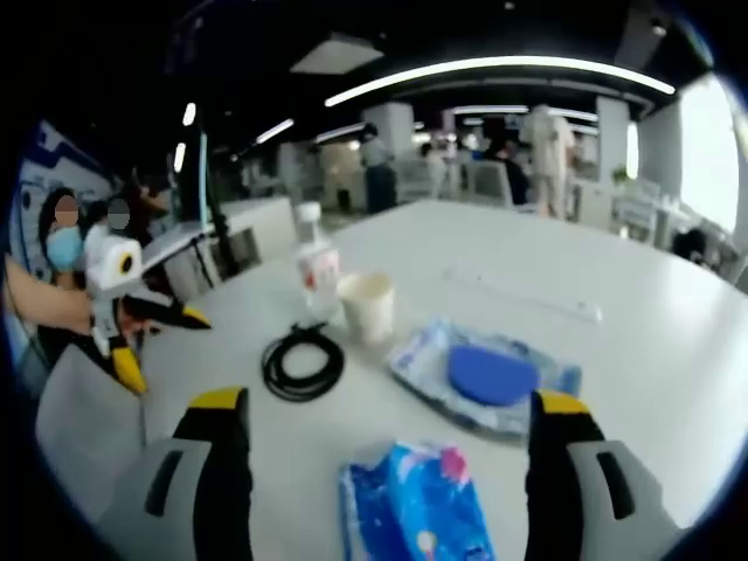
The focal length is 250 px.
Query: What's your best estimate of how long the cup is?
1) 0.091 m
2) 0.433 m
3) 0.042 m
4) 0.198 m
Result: 1
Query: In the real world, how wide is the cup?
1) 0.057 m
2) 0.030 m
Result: 1
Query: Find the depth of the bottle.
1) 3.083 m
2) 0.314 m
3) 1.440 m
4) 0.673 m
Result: 2
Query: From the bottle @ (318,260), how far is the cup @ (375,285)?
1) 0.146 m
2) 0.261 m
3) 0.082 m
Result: 3
